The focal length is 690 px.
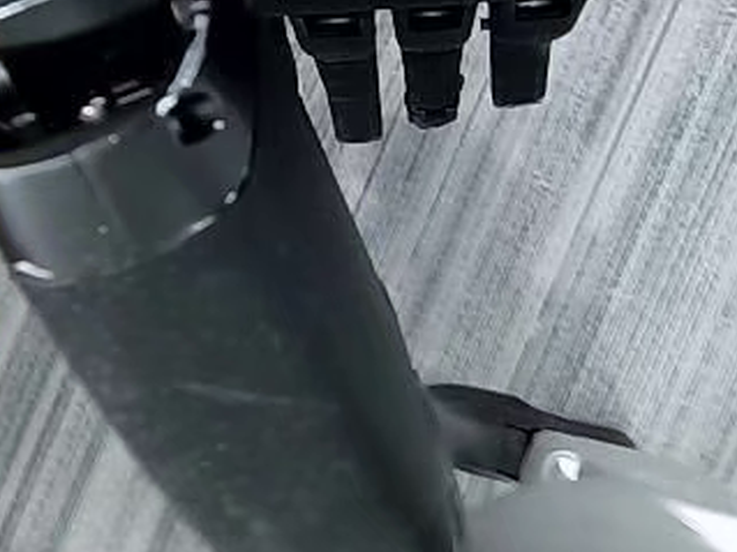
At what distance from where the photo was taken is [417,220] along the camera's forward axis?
1.761 ft

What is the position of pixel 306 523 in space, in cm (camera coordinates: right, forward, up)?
(-0.8, 9.1, -3.0)

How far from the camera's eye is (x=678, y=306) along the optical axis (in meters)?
0.538

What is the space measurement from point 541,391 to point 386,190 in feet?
0.635

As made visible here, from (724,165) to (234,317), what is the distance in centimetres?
53.8

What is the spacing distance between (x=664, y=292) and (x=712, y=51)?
183 mm

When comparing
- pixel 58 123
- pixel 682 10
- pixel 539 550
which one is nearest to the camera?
pixel 58 123

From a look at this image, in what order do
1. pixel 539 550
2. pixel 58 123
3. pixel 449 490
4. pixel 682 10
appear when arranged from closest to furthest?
pixel 58 123, pixel 449 490, pixel 539 550, pixel 682 10

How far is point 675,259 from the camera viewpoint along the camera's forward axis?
535 millimetres

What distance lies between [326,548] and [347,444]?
17 mm

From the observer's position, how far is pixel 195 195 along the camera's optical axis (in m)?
0.063

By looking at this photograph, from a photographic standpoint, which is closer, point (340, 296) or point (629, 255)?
point (340, 296)

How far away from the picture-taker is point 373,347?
0.294 ft

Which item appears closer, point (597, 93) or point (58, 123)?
point (58, 123)

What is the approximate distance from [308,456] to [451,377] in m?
0.475

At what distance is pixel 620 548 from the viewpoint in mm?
185

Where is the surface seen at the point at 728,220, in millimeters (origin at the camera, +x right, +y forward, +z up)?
(268, 528, 43)

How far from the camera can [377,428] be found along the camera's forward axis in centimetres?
9.3

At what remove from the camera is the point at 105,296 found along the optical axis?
0.065m

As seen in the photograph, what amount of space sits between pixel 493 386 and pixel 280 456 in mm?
485

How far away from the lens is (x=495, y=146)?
20.93 inches

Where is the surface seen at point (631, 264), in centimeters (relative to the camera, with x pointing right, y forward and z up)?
(19.9, 53.8, 1.0)

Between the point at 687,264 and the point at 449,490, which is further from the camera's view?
the point at 687,264
